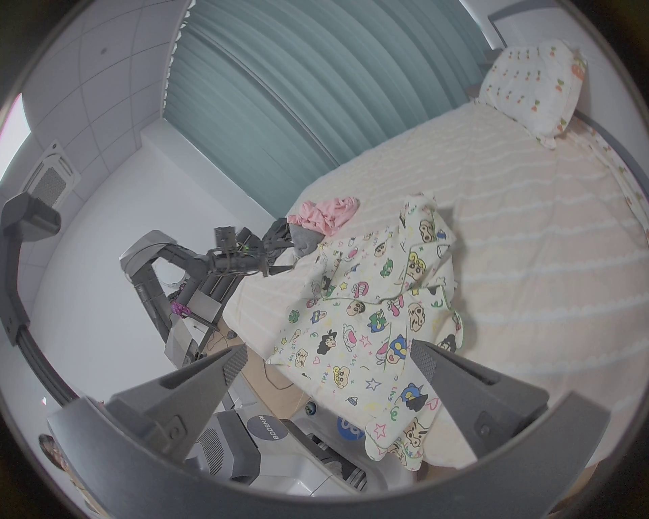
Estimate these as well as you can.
Query: Please compare the point at 163,266 and the point at 362,252 and say which is nearer to the camera.
Result: the point at 362,252
Query: Does the point at 172,191 appear deeper in the image than the point at 319,376? Write 1 for yes and 0 for no.
Result: 1
Query: What distance is the point at 373,405 from the camera at?
Result: about 236 millimetres
